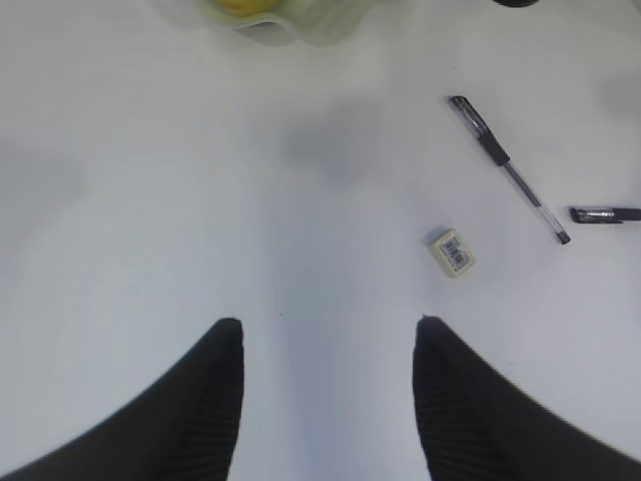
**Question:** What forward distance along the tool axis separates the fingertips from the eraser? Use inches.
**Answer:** about 9.4 inches

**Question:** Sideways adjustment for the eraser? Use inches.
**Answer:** right by 3.7 inches

